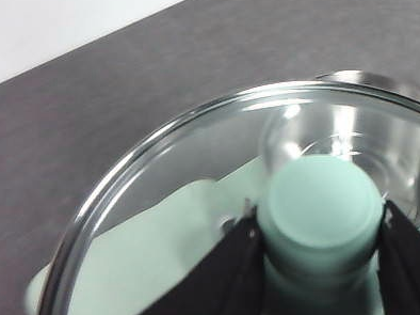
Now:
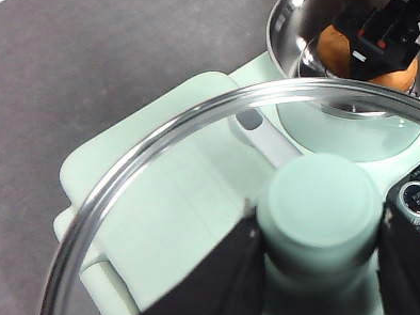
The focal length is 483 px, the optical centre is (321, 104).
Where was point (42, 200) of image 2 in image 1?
[9, 312]
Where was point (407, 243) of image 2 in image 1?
on the gripper
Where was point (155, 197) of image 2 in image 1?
out of view
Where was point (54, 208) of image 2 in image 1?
out of view
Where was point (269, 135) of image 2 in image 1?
hidden
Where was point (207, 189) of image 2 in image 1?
out of view
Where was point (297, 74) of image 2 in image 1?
hidden
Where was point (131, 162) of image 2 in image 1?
moved
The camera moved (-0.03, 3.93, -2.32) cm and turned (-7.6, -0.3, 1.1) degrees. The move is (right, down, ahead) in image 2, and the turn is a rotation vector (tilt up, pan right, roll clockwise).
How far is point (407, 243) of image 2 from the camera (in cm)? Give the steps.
In image 1: it moves with the camera, so can't triangulate
Depth ≈ 9.7 cm
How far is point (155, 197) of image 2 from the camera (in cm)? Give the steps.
In image 1: out of view, so can't triangulate
Depth ≈ 38.2 cm
